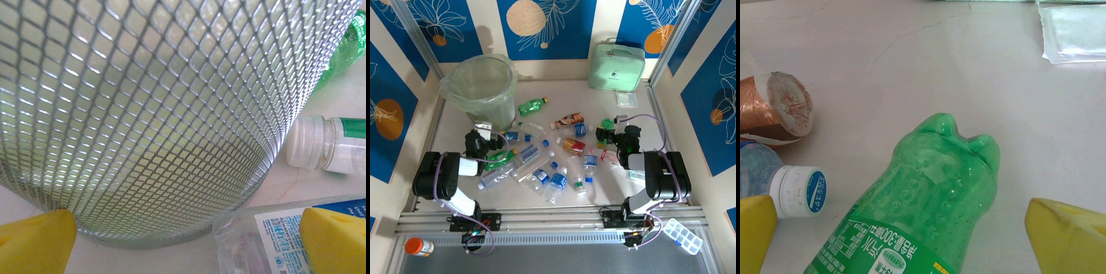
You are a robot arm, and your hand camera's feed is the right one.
the green bottle at (x=932, y=187) from gripper fingertips: 2.6cm
